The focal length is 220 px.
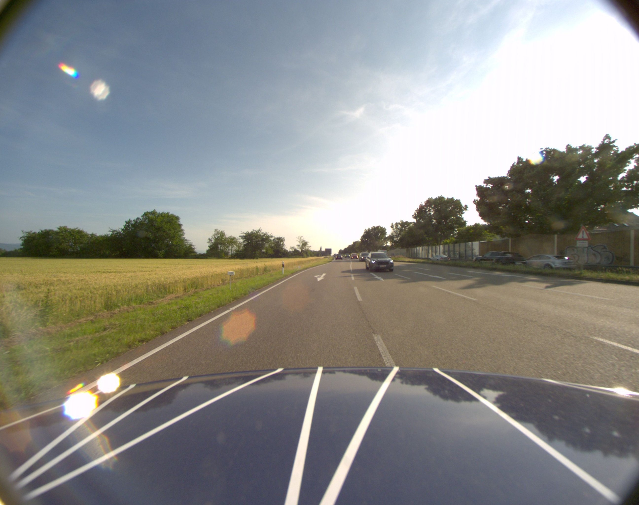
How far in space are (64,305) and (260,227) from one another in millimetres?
57706

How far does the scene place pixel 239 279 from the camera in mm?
14854

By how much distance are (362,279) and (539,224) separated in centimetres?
2905

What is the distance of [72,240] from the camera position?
252ft

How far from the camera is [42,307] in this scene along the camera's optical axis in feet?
16.3

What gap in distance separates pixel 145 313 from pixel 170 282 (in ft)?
11.2

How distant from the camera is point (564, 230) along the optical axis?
26126 mm

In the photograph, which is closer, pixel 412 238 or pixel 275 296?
pixel 275 296

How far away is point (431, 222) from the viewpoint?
2216 inches

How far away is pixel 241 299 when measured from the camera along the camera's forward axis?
816 cm

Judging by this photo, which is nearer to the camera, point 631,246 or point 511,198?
point 631,246

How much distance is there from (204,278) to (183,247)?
7635 cm

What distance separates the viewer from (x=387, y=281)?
13.1m

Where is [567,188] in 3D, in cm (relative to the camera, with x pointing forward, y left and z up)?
(2468, -2715, 729)

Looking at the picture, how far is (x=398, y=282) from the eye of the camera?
1221 centimetres

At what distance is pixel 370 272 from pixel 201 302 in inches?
569

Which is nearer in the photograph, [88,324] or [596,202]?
[88,324]

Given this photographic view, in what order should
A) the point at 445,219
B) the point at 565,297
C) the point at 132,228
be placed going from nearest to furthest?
the point at 565,297 → the point at 445,219 → the point at 132,228

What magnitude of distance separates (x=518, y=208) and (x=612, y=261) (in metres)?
11.1

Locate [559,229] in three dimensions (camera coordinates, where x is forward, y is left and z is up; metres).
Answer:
(26.21, -27.82, 2.99)

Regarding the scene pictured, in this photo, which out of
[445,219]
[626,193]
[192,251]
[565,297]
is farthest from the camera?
[192,251]

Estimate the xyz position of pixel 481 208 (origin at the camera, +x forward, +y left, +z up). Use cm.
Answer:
(3448, -2464, 710)

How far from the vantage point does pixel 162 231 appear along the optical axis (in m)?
68.1
